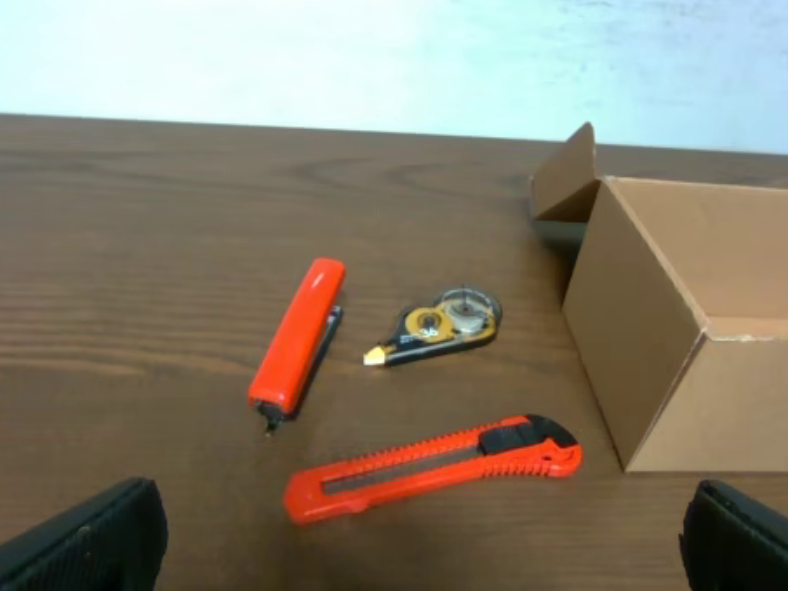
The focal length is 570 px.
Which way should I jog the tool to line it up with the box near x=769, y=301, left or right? right
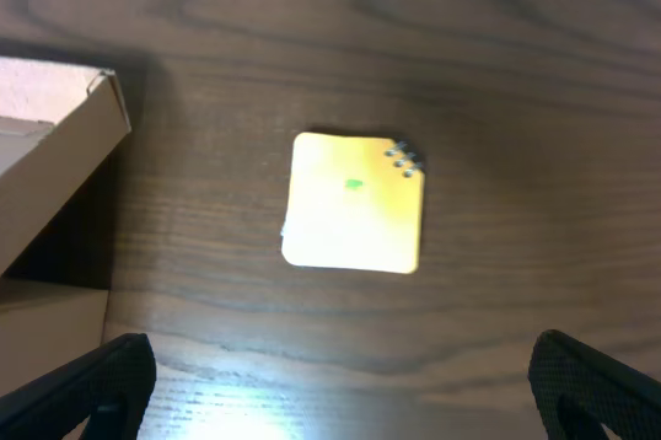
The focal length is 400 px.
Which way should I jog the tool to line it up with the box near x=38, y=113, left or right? left
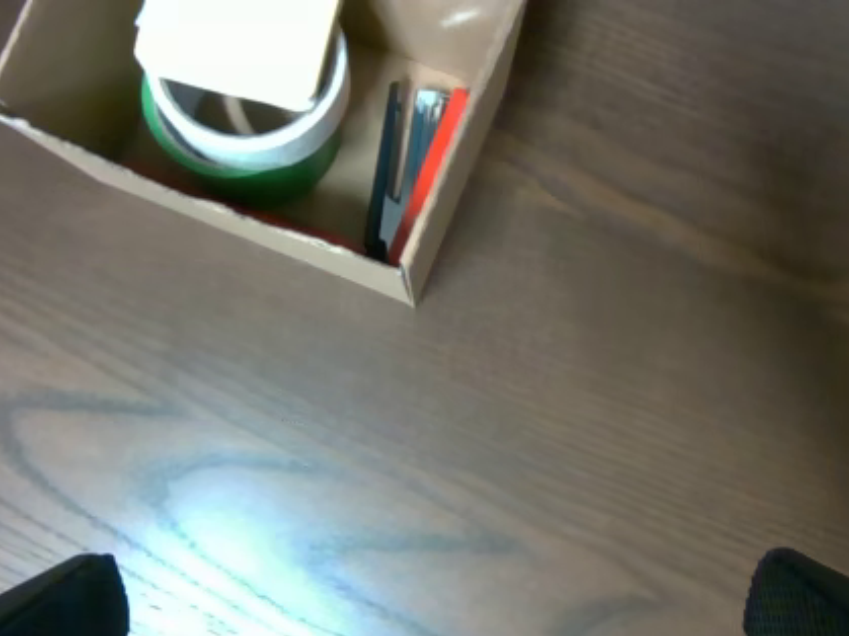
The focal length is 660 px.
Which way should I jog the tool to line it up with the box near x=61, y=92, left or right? left
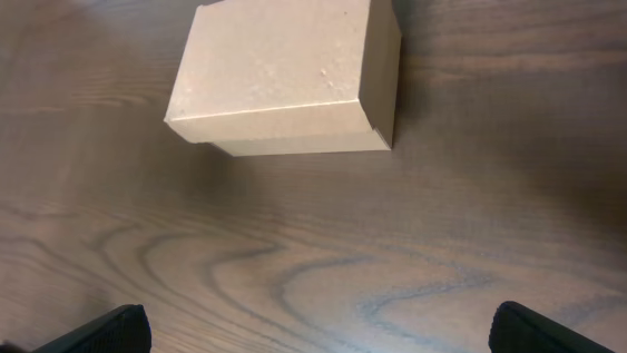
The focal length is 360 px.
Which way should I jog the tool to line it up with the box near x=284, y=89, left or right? left
